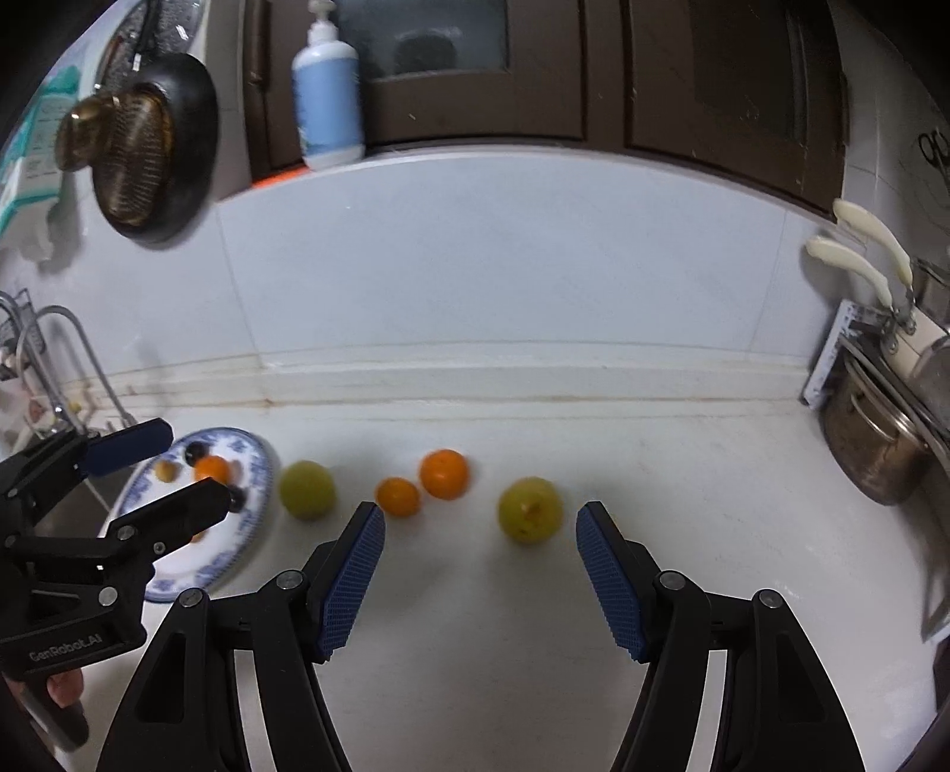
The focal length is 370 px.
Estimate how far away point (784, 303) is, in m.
0.306
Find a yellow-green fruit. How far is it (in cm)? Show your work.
Position in the image: (529, 508)
Edges: (499, 521), (560, 499)
Span in pixels = √((560 - 499)² + (521 - 499)²) = 65 px
True span ≈ 4.4 cm
Distance = focal length · true span / span in pixels = 370 · 4.4 / 65 = 25.0 cm
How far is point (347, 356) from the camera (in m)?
0.371
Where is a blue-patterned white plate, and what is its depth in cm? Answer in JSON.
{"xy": [199, 564], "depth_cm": 22.1}
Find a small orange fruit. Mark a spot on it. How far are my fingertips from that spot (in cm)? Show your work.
Where the fingertips would meet: at (483, 508), depth ≈ 12.9 cm
Small orange fruit: at (443, 470), depth ≈ 27.7 cm
Forward = object depth - fingertip depth = 27.7 - 12.9 = 14.8 cm
Right of the fingertips ≈ -2.9 cm
Down from the fingertips ≈ 1.2 cm
Straight-line distance = √(forward² + right² + down²) = √(14.8² + (-2.9)² + 1.2²) = 15.1 cm
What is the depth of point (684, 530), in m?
0.255
